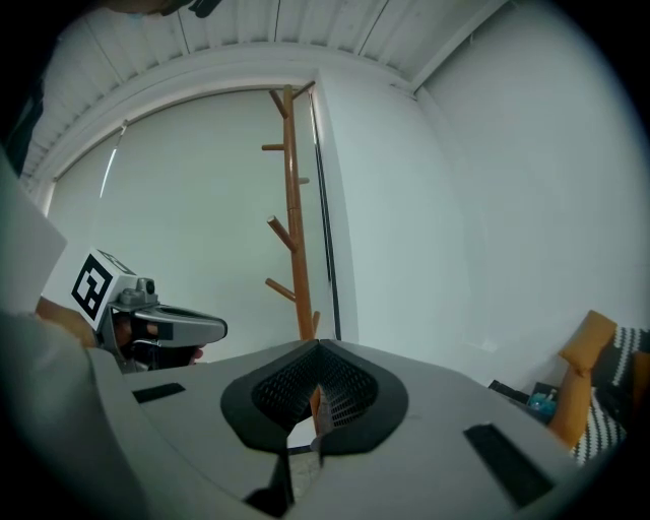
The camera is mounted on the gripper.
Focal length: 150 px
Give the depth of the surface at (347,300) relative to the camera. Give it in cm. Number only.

72.7

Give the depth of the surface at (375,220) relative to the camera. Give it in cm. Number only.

66.9

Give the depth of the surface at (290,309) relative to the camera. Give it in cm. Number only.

79.9

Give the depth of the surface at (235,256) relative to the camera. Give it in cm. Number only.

71.7

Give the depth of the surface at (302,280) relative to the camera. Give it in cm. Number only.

32.1

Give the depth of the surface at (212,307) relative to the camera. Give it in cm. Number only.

67.4

